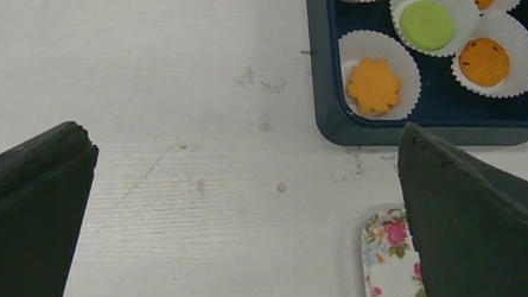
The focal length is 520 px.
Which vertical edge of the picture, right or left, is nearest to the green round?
right
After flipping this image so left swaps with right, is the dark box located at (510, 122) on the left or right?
left
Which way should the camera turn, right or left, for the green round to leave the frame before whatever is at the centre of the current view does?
left
